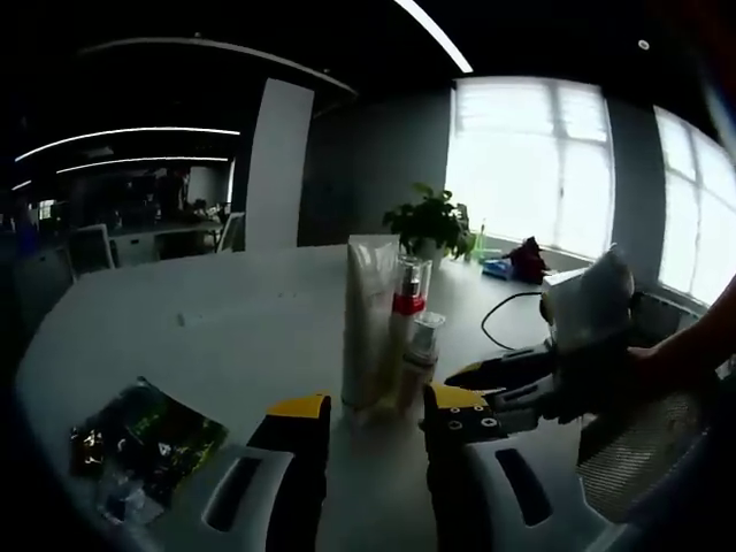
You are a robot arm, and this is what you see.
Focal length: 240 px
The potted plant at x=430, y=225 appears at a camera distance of 910 millimetres.
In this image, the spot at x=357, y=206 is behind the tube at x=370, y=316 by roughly 2876 millimetres.
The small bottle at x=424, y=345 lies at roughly 201 millimetres from the camera.
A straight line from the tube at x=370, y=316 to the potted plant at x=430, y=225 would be 793 millimetres long.
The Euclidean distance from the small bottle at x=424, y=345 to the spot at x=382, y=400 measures 95 millimetres.
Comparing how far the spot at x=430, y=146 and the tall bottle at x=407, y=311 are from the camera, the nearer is the tall bottle at x=407, y=311.
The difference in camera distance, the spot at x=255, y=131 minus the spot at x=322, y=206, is -1291 millimetres.
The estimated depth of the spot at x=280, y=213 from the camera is 2685 millimetres.
